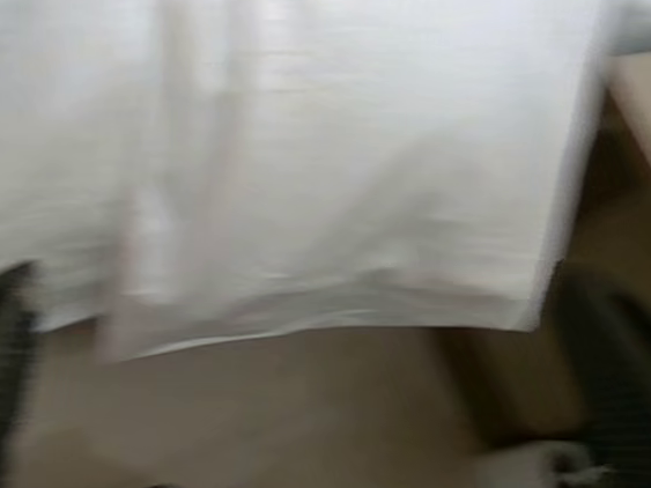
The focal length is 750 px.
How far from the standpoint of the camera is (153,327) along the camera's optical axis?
62.8 centimetres

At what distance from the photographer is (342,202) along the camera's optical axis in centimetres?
58.4

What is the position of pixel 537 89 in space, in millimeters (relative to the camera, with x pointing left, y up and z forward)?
(-160, 117, 619)

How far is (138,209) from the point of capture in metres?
0.55

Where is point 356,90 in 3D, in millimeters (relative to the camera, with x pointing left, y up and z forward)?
(-19, 104, 536)

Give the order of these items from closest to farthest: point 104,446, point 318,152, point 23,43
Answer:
point 23,43, point 318,152, point 104,446

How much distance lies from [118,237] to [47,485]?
0.39m

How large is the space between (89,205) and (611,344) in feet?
1.57

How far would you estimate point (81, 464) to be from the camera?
2.736ft

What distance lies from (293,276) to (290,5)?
0.710 feet

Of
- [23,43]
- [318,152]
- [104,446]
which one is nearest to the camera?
[23,43]

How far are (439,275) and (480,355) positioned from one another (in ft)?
1.58

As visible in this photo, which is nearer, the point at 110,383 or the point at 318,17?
the point at 318,17

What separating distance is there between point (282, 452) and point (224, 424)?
0.296 feet

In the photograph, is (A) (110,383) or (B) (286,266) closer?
(B) (286,266)

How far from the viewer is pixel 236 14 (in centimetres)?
48.2

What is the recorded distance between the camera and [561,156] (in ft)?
2.22

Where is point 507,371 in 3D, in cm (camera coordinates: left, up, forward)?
(-25.3, -18.1, 109.2)

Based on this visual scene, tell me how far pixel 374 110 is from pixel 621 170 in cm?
38.2

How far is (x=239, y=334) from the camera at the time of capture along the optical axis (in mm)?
689

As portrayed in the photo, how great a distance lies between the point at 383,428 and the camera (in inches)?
42.45

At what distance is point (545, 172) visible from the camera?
67.2cm
